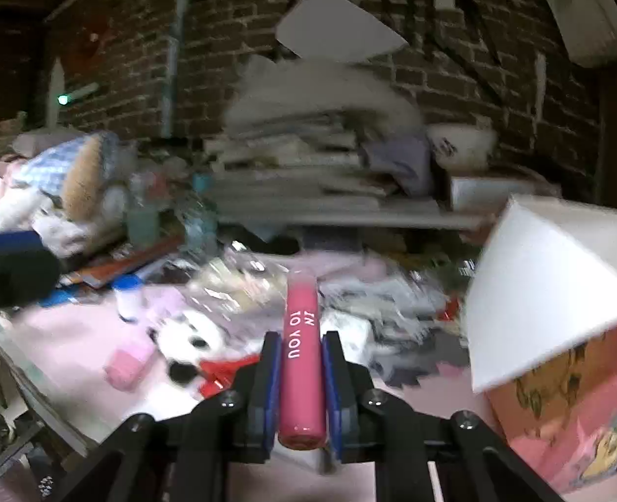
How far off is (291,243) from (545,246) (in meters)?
0.278

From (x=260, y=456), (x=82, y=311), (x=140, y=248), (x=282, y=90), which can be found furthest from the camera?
(x=282, y=90)

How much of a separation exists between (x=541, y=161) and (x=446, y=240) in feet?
0.771

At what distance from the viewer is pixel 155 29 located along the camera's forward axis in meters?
0.690

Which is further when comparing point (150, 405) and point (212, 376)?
point (212, 376)

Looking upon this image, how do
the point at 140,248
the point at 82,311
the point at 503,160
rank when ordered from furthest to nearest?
the point at 503,160, the point at 140,248, the point at 82,311

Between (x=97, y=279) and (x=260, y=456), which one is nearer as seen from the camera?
(x=260, y=456)

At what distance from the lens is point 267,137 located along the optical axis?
1.370 ft

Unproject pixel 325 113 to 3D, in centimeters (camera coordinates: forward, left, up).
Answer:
(39.6, -2.4, 19.6)

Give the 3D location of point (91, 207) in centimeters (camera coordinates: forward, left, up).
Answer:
(28.2, 25.3, 5.3)

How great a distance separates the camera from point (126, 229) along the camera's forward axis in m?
0.389

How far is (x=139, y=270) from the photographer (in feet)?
1.028

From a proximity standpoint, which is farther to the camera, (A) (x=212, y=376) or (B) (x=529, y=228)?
(A) (x=212, y=376)

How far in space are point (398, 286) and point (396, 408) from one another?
0.264m

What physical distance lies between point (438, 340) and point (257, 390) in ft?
0.718

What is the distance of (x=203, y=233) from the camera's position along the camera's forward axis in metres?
0.348

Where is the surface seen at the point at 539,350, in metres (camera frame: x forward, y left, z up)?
(0.075, -0.078, -0.032)

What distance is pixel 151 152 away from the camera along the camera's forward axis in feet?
1.926

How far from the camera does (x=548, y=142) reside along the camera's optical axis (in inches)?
20.45

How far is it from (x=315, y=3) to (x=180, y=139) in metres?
0.483

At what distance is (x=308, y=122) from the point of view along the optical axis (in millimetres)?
403

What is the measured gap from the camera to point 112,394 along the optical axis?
0.512 feet

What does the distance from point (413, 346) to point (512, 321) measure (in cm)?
15.0
